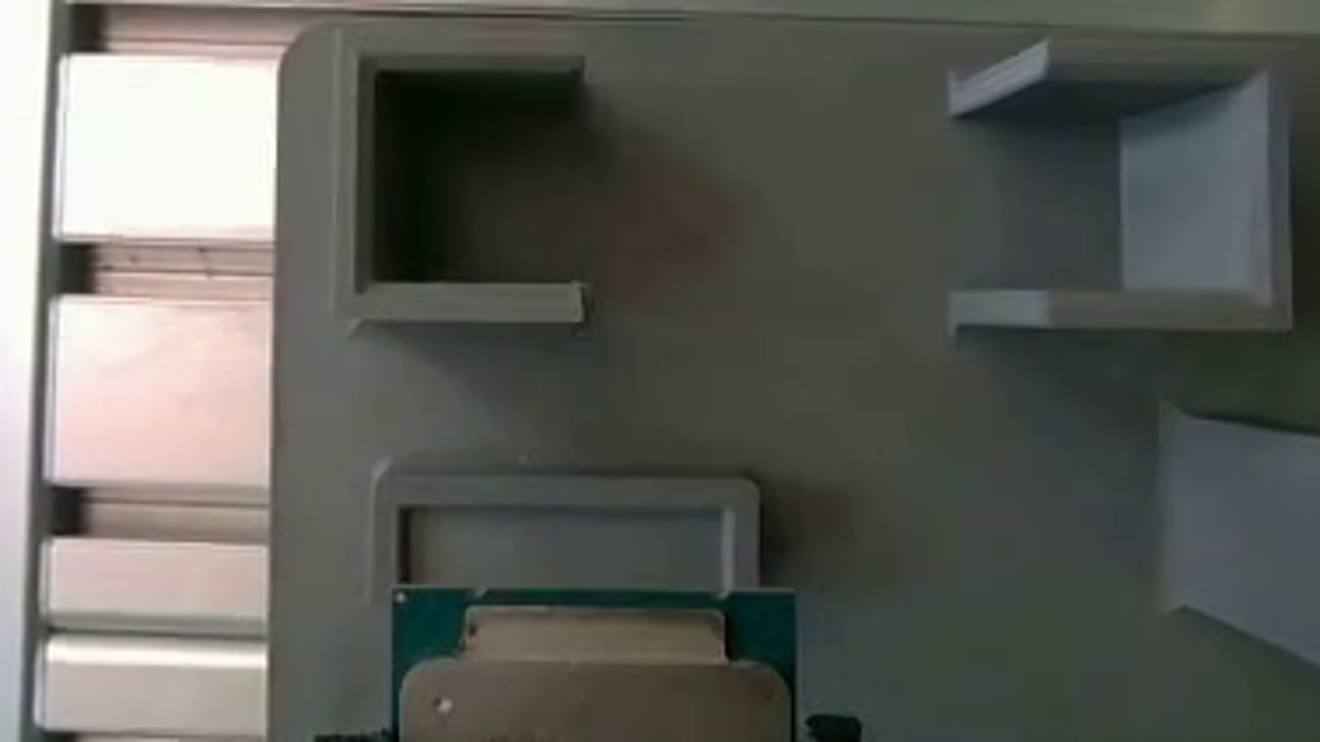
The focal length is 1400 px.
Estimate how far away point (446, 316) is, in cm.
18.3
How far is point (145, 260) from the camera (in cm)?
23.2
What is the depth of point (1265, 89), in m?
0.182
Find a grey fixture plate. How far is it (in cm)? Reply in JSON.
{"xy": [768, 204], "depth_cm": 22.2}
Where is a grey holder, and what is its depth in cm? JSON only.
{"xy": [1139, 152], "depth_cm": 21.5}
